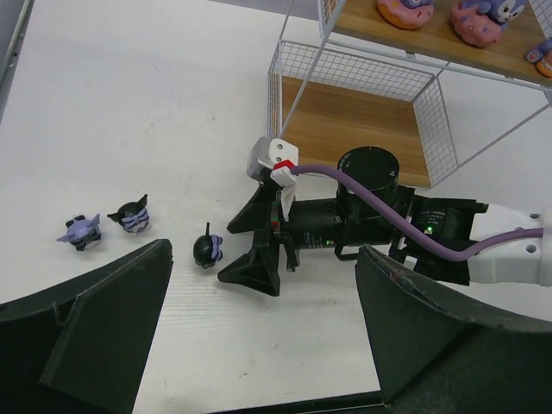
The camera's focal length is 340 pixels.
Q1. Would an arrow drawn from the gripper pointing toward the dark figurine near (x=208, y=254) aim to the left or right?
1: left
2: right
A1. 1

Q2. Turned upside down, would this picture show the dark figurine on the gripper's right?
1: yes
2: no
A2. 1

